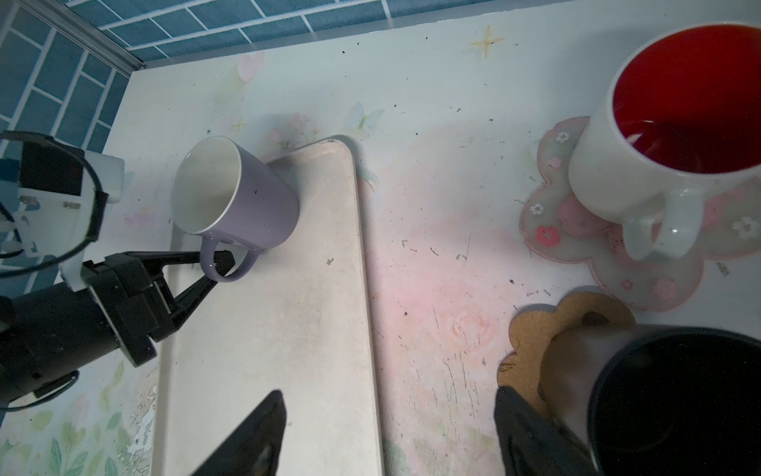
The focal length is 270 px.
Which half of the photo, right or left, would you crop off to get rid of the lavender mug at (234, 204)?
=> left
To push the red-lined mug at (672, 91) off the nearer of the photo's left and right edges, which side of it do I poke, right or left?
=> left
If the red-lined mug at (672, 91) were moved slightly rightward in the frame, would it get farther from the lavender mug at (234, 204) in the image?
=> yes
